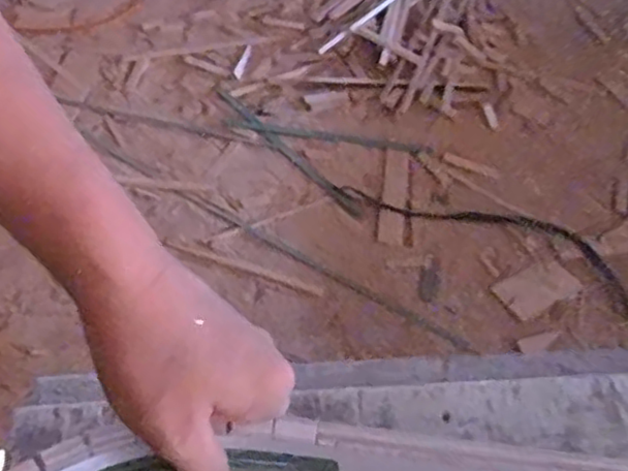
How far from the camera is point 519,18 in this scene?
196.8cm

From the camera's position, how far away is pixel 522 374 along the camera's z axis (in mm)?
505

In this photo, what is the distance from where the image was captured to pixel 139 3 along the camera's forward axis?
1961 millimetres

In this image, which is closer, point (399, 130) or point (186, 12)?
point (399, 130)

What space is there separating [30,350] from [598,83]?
5.835 feet

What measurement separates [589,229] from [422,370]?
4.222ft

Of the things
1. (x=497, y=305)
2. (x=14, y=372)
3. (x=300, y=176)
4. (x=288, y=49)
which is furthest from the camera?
(x=288, y=49)

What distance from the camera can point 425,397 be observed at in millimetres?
483

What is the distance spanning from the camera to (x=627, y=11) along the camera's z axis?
2042 millimetres

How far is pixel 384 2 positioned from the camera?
6.218ft

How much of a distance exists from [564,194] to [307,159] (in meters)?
0.613

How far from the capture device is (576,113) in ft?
6.130

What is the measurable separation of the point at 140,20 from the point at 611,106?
1.282 m

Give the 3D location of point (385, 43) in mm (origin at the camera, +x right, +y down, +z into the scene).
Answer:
(185, -497, 1857)

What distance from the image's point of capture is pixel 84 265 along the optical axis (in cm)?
29.2

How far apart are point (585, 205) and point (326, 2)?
0.846m

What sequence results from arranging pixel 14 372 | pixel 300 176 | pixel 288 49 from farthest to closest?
1. pixel 288 49
2. pixel 300 176
3. pixel 14 372

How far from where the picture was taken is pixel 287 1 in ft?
6.445

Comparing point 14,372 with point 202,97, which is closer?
point 14,372

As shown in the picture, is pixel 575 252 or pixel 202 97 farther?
pixel 202 97

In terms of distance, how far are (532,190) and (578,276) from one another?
25.4 cm

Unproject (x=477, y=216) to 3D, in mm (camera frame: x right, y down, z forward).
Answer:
(371, -44, 1639)

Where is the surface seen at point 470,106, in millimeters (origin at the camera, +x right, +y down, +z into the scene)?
(396, -326, 1827)
